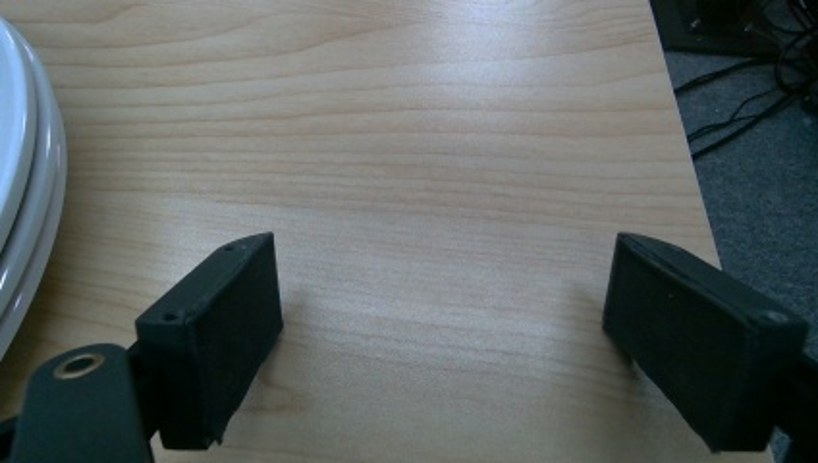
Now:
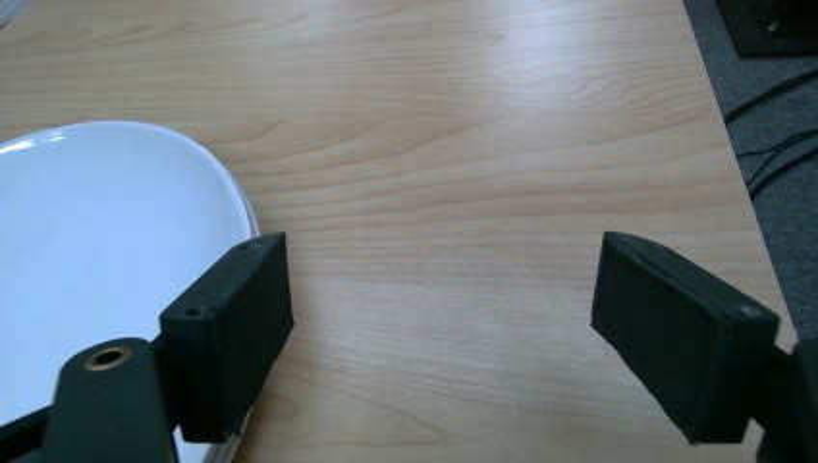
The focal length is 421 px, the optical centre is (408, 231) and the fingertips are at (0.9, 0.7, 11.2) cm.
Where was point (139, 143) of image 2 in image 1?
out of view
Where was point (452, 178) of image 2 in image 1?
[348, 85]
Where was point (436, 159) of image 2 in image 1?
[332, 62]
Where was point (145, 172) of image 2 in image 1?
out of view
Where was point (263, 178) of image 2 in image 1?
[99, 70]
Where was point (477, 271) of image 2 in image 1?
[366, 193]
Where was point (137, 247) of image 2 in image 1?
out of view
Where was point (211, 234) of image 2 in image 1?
out of view
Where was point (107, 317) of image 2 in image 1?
out of view
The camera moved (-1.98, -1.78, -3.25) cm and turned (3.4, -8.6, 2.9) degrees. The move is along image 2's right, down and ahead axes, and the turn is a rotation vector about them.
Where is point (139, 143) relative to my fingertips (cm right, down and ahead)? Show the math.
Same point in image 1: out of view, so can't triangulate
Depth ≈ 18.3 cm
Right of the camera = (x − centre x) × depth ÷ focal length = (139 − 408) × 18.3 ÷ 421 = -11.7 cm
Down from the camera = (y − centre y) × depth ÷ focal length = (143 − 231) × 18.3 ÷ 421 = -3.8 cm
Offset = (right, down, depth) − fingertips = (-11.7, -3.8, 18.3) − (0.9, 0.7, 11.2) = (-12.6, -4.5, 7.1) cm
Is that point where the fingertips would close? no
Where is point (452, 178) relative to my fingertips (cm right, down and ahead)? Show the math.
Same point in image 1: (348, 85)
Lens distortion: small
With the camera's turn undone = (348, 85) rotated by (-3.4, 8.6, -2.9) degrees = (406, 115)
Disparity in y = 115 − 178 = -63 px
Pixels from centre = 115 − 231 = -116 px
Depth = (focal length × move down − pixels from centre × move ahead) ÷ disparity = (421 × (-1.78) − (-116) × (-3.25)) ÷ (-63) = (-749.38 − 377) ÷ (-63) = -1126.38 ÷ (-63) = 17.9 cm
Right of the camera = (x − centre x) × depth ÷ focal length = (452 − 408) × 17.9 ÷ 421 = 1.9 cm
Down from the camera = (y − centre y) × depth ÷ focal length = (178 − 231) × 17.9 ÷ 421 = -2.3 cm
Offset = (right, down, depth) − fingertips = (1.9, -2.3, 17.9) − (0.9, 0.7, 11.2) = (1.0, -3.0, 6.7) cm
Is that point where the fingertips would close? no
